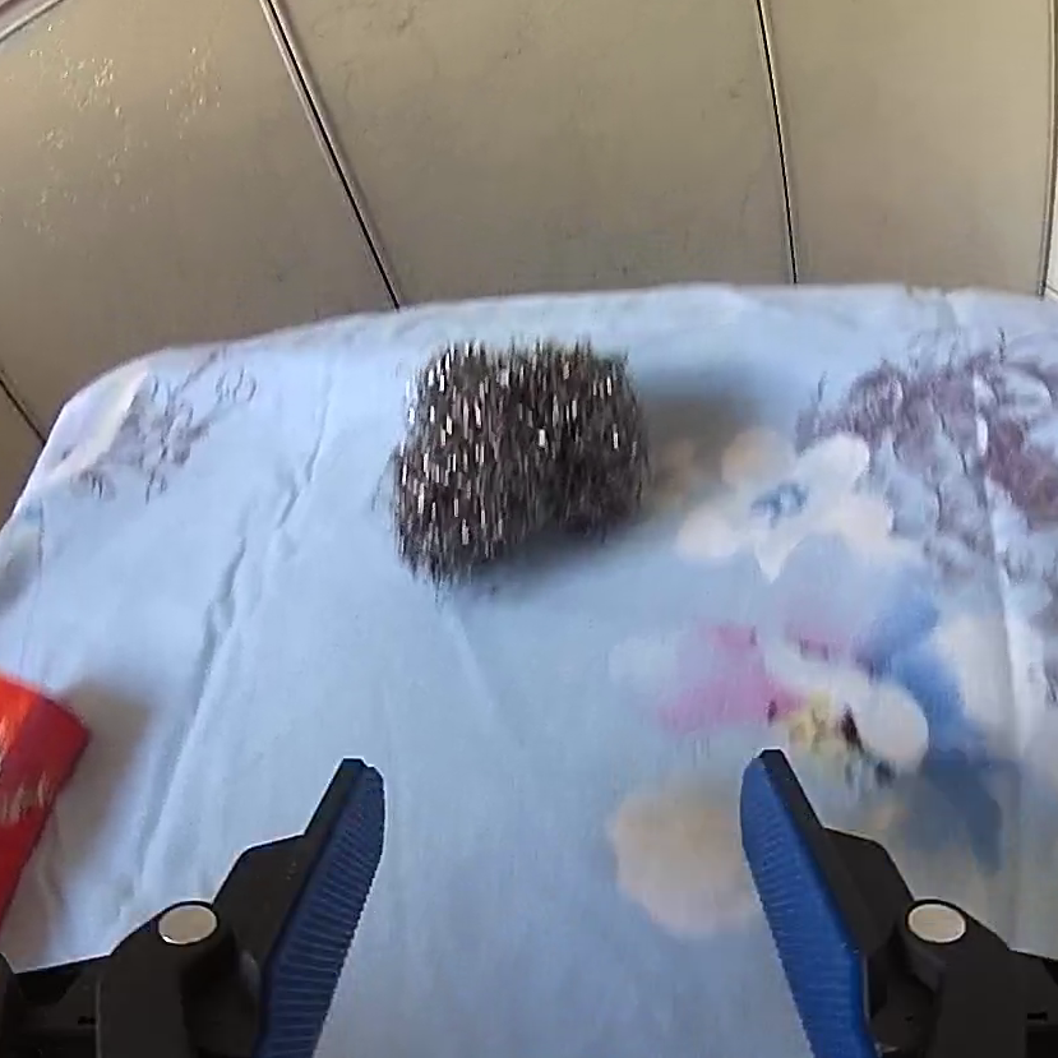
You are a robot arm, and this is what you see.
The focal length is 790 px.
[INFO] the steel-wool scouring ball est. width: 6.1 centimetres
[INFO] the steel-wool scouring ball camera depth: 17.4 centimetres
